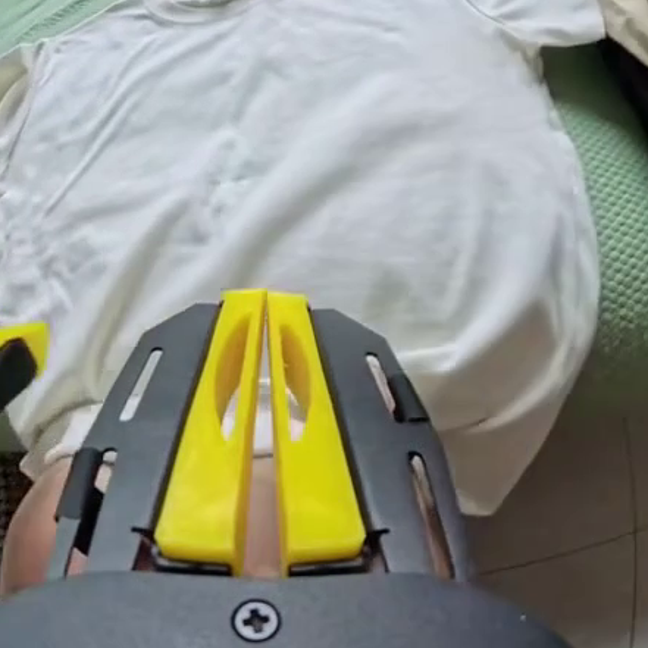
Hey, which is nearer the camera, point (x=542, y=420) or point (x=276, y=108)? Reply in plain English.
Point (x=542, y=420) is closer to the camera.
am i right that point (x=638, y=331) is further from camera than point (x=425, y=116)
Answer yes or no.
no
depth from camera for point (x=444, y=243)
(Unit: centimeters) Reply in plain English.
24.8 cm, roughly.
